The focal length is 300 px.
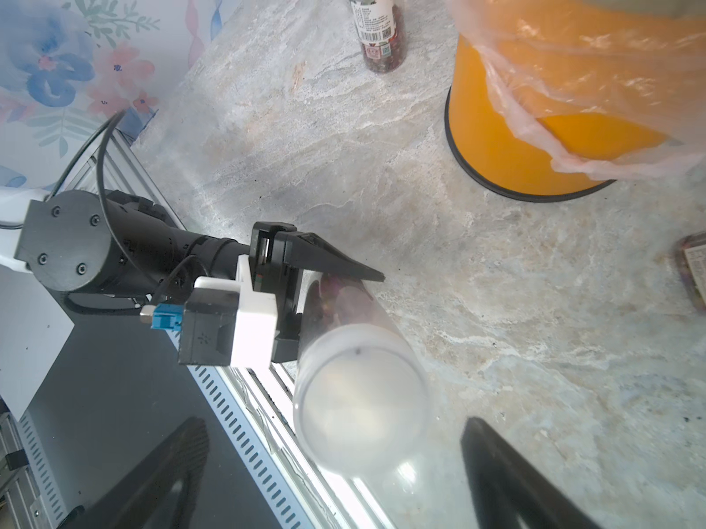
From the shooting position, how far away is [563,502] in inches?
2.53

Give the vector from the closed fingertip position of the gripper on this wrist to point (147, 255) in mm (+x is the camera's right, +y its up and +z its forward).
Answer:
(-139, 56, 105)

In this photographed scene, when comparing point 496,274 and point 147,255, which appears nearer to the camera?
point 147,255

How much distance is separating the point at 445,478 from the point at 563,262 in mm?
283

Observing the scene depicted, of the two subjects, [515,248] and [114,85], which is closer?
[515,248]

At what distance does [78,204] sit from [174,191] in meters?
0.382

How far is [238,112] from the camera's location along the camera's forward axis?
1.666 feet

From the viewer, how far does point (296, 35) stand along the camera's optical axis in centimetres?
49.7

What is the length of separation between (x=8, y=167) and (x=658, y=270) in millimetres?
988

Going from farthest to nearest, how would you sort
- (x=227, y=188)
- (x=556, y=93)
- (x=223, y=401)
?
(x=227, y=188), (x=223, y=401), (x=556, y=93)

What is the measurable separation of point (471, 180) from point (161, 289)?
376 millimetres

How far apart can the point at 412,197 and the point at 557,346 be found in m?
0.245

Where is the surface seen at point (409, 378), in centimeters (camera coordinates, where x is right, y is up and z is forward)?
(2.0, -3.9, 11.1)

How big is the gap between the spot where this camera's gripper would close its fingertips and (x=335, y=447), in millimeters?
22

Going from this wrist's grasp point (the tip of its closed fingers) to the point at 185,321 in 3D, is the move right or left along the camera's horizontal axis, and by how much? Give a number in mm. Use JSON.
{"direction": "left", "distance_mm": 81}

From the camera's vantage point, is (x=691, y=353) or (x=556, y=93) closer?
(x=556, y=93)

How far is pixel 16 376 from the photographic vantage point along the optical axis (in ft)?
1.784

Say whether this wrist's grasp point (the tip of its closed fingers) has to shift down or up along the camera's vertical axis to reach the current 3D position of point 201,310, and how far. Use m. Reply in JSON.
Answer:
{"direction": "up", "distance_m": 0.029}

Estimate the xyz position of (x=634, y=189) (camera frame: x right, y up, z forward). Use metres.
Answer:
(0.327, 0.082, 0.363)

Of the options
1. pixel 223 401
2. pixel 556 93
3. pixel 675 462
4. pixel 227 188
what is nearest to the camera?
pixel 556 93

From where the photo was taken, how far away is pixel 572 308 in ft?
1.186

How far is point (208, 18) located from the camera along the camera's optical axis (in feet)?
1.854

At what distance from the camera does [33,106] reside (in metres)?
0.476

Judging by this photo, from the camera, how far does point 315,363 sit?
110mm

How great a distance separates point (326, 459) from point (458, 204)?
359 mm

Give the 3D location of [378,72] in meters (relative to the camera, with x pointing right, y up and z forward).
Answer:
(0.037, 0.271, 0.451)

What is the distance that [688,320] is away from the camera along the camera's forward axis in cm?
33.7
